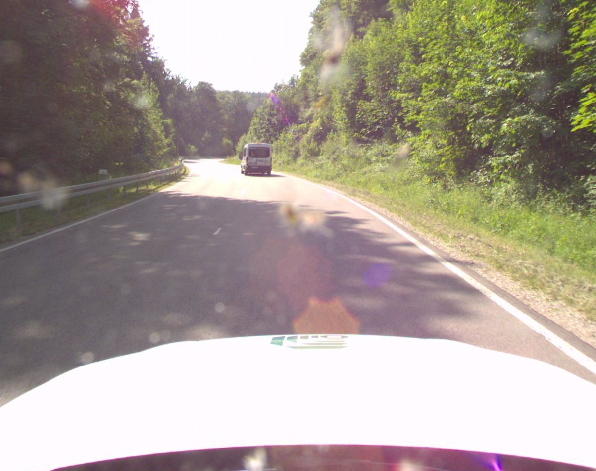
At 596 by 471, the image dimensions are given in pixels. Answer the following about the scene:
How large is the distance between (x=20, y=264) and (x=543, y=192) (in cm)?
1087

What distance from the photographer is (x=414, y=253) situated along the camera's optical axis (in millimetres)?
7545

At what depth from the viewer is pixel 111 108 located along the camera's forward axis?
140 ft

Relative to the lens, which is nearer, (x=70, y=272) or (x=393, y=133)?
(x=70, y=272)

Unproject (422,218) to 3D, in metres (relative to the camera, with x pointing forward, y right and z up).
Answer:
(11.00, 2.84, 0.41)

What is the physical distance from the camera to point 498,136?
1306 cm

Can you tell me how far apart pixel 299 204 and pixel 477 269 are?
8898mm

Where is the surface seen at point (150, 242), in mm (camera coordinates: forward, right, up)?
(8889, -2674, -103)

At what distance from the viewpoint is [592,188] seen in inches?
375

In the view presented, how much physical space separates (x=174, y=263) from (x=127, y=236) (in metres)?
2.92

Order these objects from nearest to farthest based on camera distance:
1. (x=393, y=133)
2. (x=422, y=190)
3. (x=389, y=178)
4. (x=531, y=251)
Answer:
(x=531, y=251)
(x=422, y=190)
(x=389, y=178)
(x=393, y=133)

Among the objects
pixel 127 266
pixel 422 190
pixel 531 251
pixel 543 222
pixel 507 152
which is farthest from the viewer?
pixel 422 190

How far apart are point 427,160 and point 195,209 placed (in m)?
8.52

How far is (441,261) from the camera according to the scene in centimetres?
685

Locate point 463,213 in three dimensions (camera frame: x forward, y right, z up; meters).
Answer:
(12.70, 4.37, 0.59)

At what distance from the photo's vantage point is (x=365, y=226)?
1044 cm

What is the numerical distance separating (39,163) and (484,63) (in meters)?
16.4

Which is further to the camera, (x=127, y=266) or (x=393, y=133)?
(x=393, y=133)

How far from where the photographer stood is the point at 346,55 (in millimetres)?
38960

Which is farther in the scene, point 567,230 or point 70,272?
point 567,230

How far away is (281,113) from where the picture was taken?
2845 inches

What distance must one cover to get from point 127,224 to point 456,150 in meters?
11.6

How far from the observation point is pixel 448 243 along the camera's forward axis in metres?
8.18
